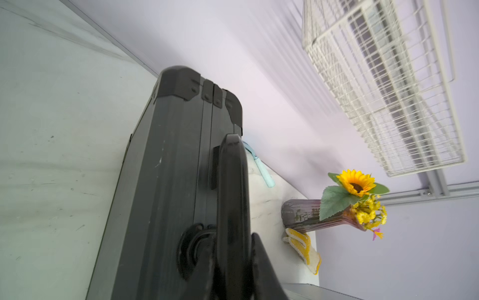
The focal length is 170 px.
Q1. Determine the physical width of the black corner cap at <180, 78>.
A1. Around 37 millimetres

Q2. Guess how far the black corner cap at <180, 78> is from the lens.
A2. Around 162 millimetres

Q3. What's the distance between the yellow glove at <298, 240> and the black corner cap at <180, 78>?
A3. Around 554 millimetres

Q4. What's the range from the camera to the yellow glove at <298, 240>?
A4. Around 528 millimetres

